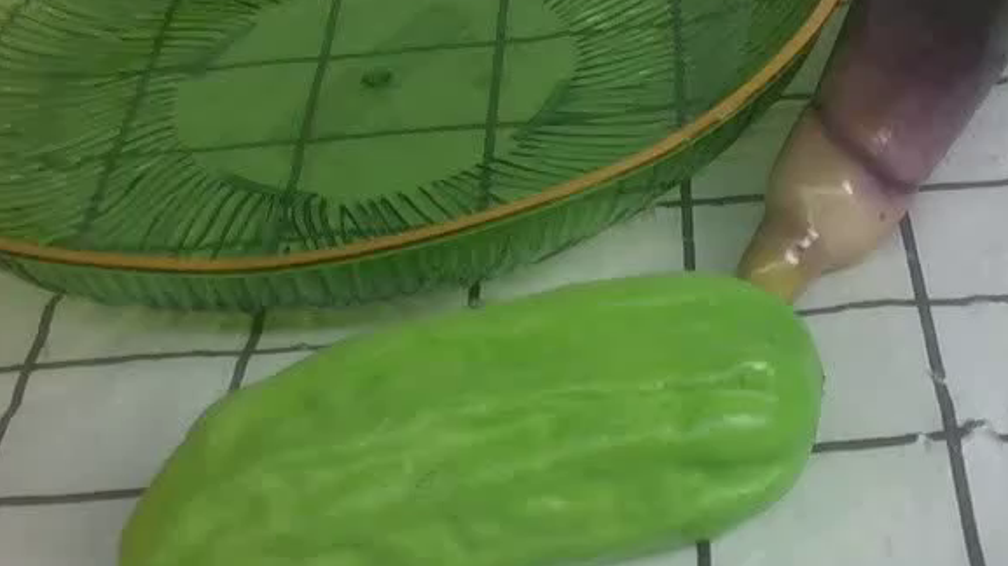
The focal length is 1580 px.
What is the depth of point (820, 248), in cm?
33.0
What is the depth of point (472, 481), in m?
0.257
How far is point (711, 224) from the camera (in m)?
0.355
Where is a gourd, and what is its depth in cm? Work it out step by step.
Location: (472, 455)
Edge pixels: (122, 543), (821, 364)
Size in the image = √((821 − 122)² + (543 − 364)²) = 722 px
Real size ≈ 12.3 cm
Distance = focal length × real size ÷ size in the image = 1580 × 12.3 ÷ 722 = 26.9 cm
